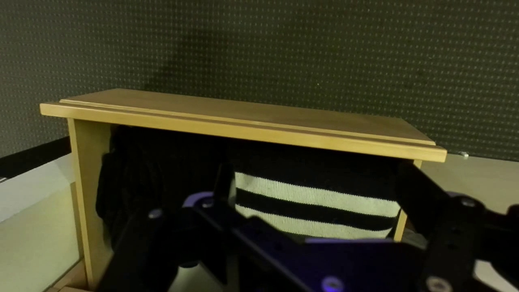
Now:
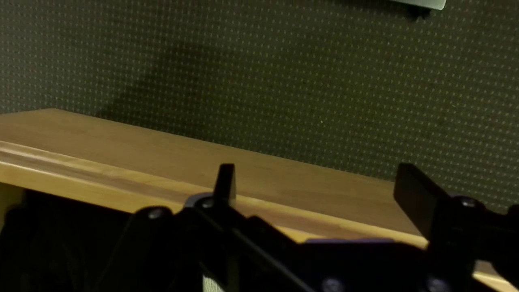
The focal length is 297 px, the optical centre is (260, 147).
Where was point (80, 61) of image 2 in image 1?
[113, 56]
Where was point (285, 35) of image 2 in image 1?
[280, 13]
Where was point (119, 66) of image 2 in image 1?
[145, 56]
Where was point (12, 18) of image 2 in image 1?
[55, 26]
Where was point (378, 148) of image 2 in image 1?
[369, 101]
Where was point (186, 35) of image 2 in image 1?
[197, 23]
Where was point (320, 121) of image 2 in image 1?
[317, 84]
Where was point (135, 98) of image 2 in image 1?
[161, 82]
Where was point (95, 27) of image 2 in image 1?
[122, 26]
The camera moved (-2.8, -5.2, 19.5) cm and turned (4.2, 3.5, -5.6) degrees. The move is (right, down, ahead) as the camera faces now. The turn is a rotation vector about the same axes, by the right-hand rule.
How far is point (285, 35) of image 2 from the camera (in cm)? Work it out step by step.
Same point in image 1: (280, 13)
Lens distortion: small
With the camera's turn undone = (280, 13) rotated by (-4.2, -3.5, 5.6) degrees = (273, 40)
Parallax in x = 273 − 285 = -12 px
Pixels from centre = 273 − 260 = 13 px
Depth = (focal length × move right − pixels from centre × move ahead) ÷ parallax = (297 × (-2.8) − 13 × 19.5) ÷ (-12) = (-831.6 − 253.5) ÷ (-12) = -1085.1 ÷ (-12) = 90.4 cm
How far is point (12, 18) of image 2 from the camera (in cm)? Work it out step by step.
Same point in image 1: (55, 26)
Lens distortion: small
With the camera's turn undone = (55, 26) rotated by (-4.2, -3.5, 5.6) degrees = (46, 26)
Parallax in x = 46 − 12 = 34 px
Pixels from centre = 46 − 260 = -214 px
Depth = (focal length × move right − pixels from centre × move ahead) ÷ parallax = (297 × (-2.8) − (-214) × 19.5) ÷ 34 = (-831.6 − (-4173)) ÷ 34 = 3341.4 ÷ 34 = 98.3 cm
